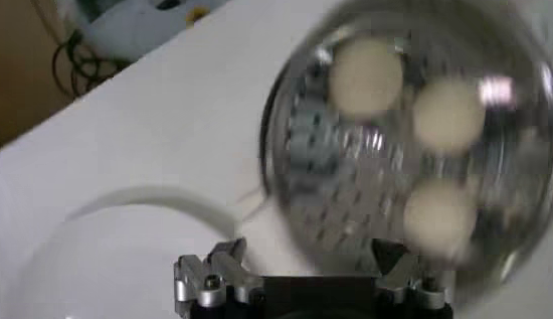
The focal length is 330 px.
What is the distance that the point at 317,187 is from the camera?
35.1 centimetres

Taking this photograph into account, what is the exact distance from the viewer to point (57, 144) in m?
0.442

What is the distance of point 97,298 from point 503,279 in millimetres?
487

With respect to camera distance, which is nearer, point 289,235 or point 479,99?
point 289,235

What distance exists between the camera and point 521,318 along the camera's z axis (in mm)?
547

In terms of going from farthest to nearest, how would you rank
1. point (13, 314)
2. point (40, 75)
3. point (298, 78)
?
point (40, 75) > point (13, 314) > point (298, 78)

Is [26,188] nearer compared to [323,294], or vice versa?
[323,294]

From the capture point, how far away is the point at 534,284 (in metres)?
0.542

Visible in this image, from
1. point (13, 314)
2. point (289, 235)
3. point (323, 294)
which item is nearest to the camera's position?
point (323, 294)

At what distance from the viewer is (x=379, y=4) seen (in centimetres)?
31.6

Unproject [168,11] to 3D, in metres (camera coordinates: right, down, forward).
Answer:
(-0.293, -0.402, 0.920)

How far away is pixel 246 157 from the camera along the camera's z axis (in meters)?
0.477

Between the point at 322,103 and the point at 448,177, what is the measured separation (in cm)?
16.0

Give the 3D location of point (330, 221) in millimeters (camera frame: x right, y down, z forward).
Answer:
(59, 68, 353)

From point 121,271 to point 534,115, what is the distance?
1.741 feet

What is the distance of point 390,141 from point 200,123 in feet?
0.847

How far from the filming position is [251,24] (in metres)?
0.473

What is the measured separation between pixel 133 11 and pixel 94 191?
0.646 m

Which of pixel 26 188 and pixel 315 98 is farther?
pixel 26 188

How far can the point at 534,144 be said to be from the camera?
32.4 cm

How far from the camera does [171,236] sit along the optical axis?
454 mm

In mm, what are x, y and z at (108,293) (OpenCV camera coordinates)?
(-227, 181, 451)

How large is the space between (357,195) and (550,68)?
0.227 metres
